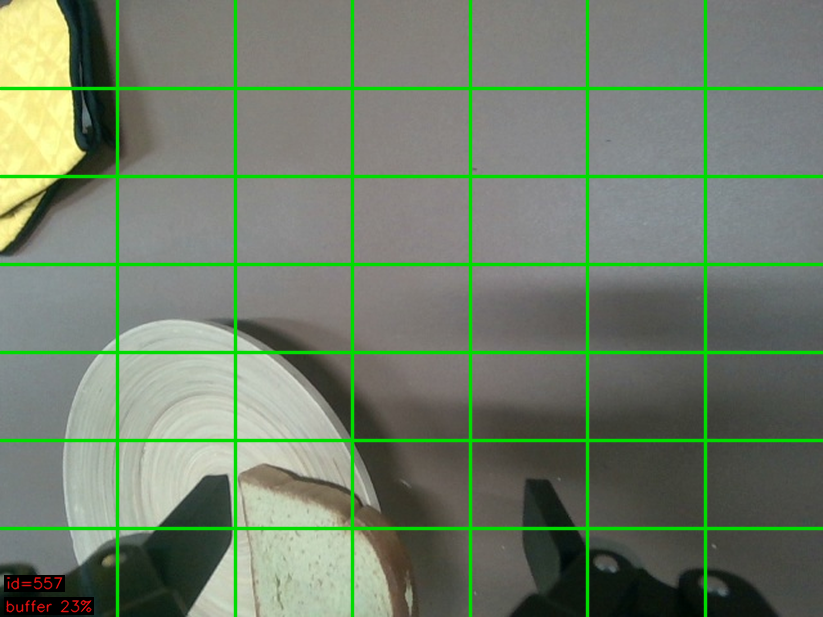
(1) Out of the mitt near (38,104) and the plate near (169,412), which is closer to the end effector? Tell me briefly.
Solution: The closer one is the plate.
